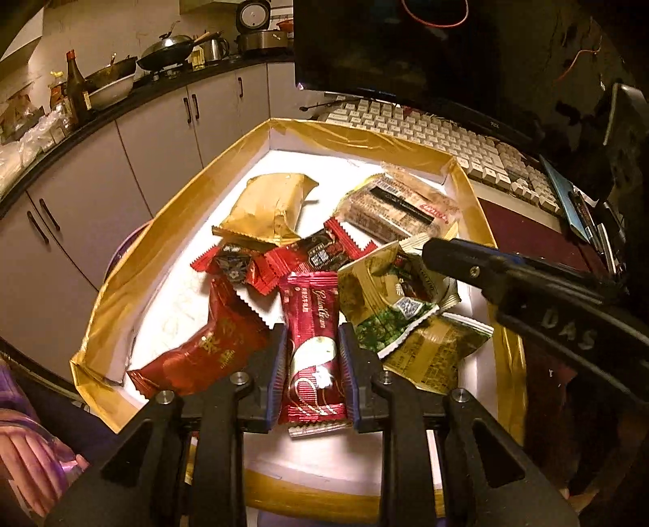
Q: distance between the point at [330, 125] and the point at [487, 407]? (Unit: cm)
Answer: 29.8
Quick one: depth of the point at [235, 414]? (Unit: cm)
Answer: 6.0
farther from camera: the point at [377, 234] or the point at [330, 125]?
Answer: point at [330, 125]
Tell me the distance from the viewpoint to the point at [487, 407]. (Unit: cm)
Answer: 10.0
For this image, determine the depth of the point at [307, 440]. (Unit: cm)
Answer: 10.2
